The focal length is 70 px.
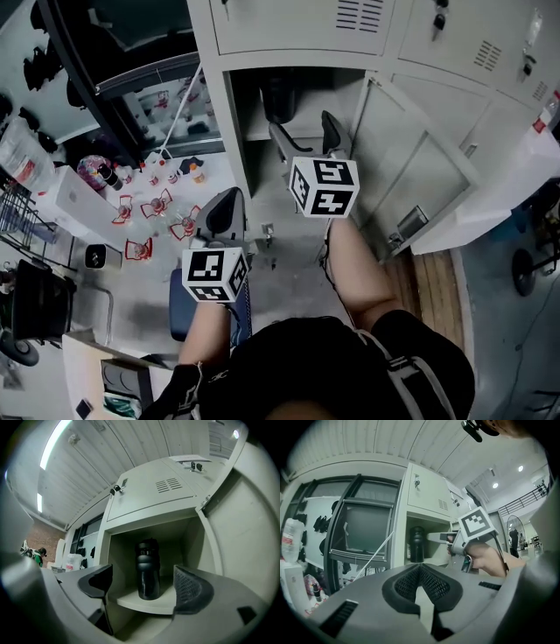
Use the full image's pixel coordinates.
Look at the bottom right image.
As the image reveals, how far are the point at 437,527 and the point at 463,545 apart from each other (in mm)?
374

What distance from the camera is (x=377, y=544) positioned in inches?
37.89

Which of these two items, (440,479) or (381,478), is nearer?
(440,479)

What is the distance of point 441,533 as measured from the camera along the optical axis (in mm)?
189

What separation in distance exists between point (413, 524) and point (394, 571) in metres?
0.326

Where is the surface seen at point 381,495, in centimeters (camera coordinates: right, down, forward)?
(-82.0, -76.3, 121.1)

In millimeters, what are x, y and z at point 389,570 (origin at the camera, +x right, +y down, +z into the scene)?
(-41, 54, 78)

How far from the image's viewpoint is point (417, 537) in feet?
1.137

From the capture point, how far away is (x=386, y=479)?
3.961 ft

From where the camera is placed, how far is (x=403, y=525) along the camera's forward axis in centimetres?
24.0

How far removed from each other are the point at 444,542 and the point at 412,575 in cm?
12.8

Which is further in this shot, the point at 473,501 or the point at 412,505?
the point at 473,501

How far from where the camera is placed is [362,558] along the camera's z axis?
0.677 m

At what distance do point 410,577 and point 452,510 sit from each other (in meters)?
0.451

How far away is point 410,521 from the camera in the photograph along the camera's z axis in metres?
0.376

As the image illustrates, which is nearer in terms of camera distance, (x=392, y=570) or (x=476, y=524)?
(x=392, y=570)

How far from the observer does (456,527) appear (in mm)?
344

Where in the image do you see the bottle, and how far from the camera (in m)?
(417,545), 0.339 m
